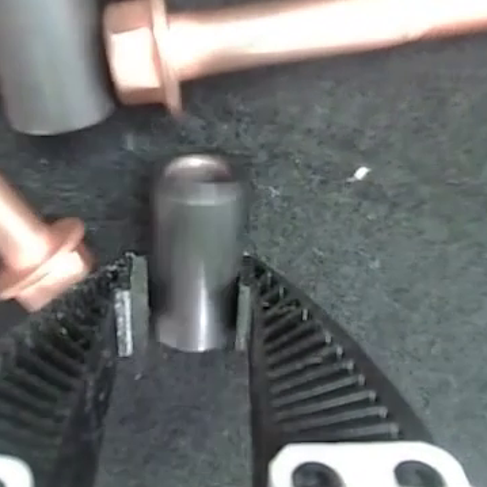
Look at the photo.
Question: the short dark grey metal sleeve seen at (x=196, y=231) how wide
Give it in centimeters.
Answer: 1.8 centimetres.

Question: How long do you think the short dark grey metal sleeve seen at (x=196, y=231) is, in centimeters?
Answer: 4.0 centimetres.

Question: Which of the short dark grey metal sleeve seen at (x=196, y=231) or the black cloth table seen at (x=442, y=271) is the shorter distance from the camera?
Answer: The short dark grey metal sleeve.

